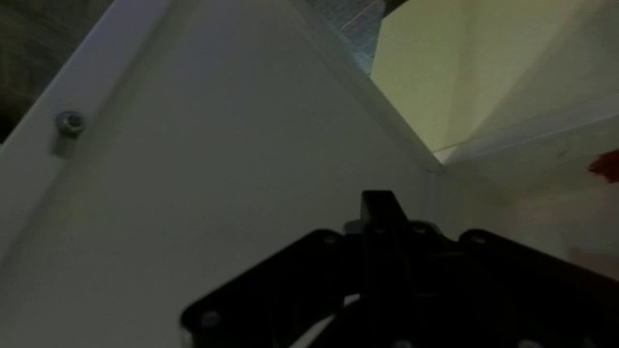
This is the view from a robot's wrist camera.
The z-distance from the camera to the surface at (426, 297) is 9.7 cm.
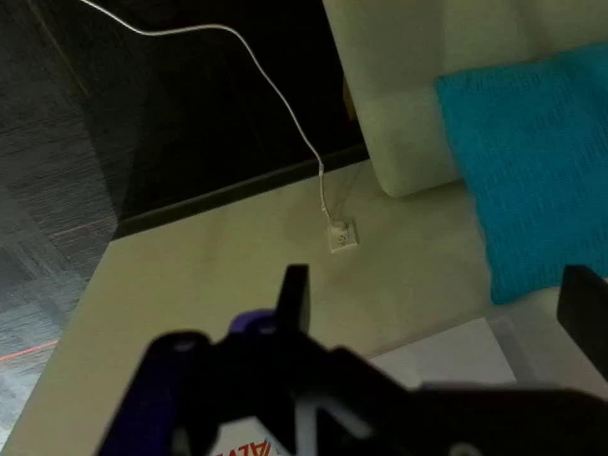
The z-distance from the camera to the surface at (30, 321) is 176.1 cm.
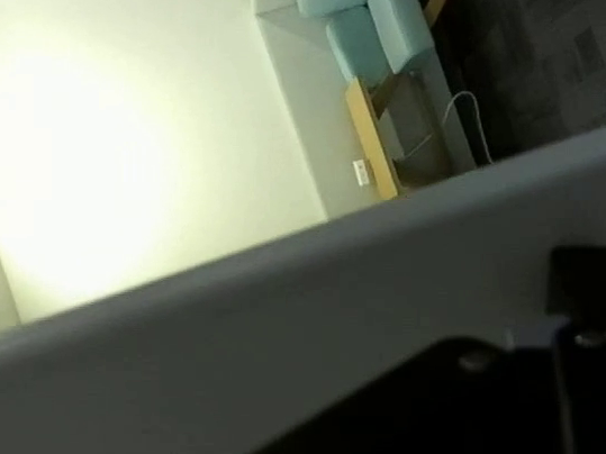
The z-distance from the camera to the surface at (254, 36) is 389.8 cm.
